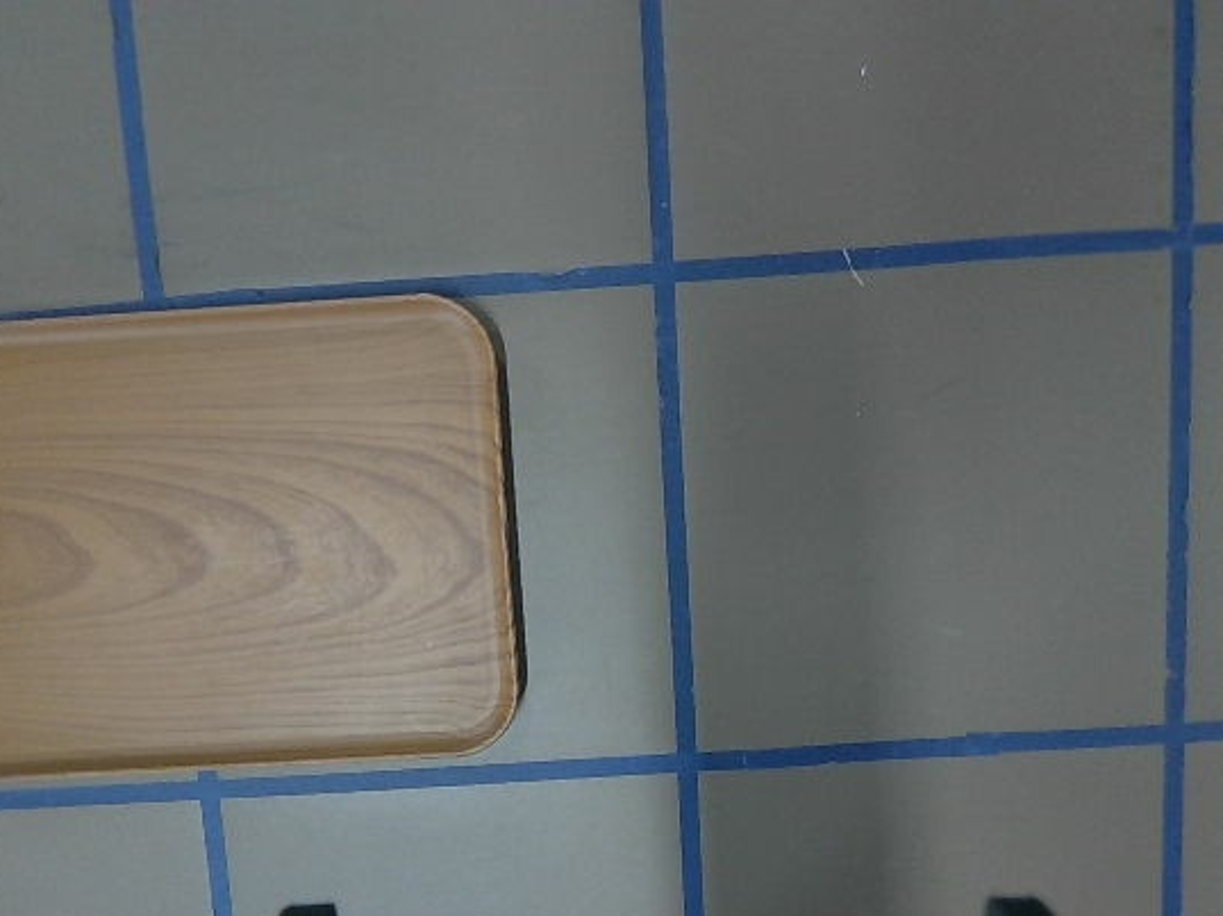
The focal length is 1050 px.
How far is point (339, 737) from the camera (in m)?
0.525
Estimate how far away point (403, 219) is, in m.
0.490
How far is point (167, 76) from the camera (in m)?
0.483
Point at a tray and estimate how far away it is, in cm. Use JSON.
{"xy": [185, 535], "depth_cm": 51.1}
